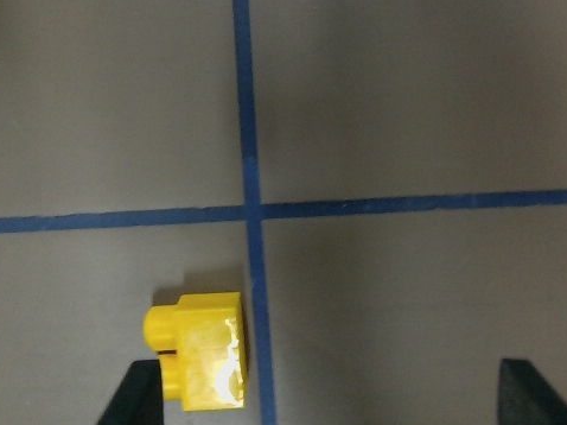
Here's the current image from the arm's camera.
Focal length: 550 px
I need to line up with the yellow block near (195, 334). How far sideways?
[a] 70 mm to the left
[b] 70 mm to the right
[a]
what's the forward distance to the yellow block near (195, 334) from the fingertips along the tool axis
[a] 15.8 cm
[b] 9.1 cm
[a]
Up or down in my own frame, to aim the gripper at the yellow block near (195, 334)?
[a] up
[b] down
[b]
